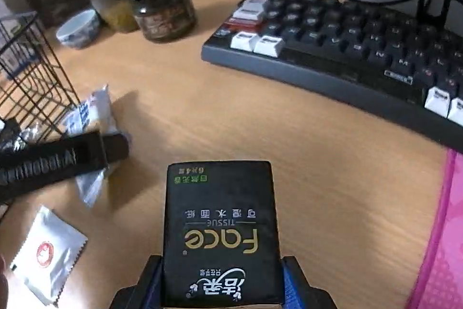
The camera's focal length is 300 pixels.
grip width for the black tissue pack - 4cm
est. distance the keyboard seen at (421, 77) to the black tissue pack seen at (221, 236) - 18cm
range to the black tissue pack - 11cm
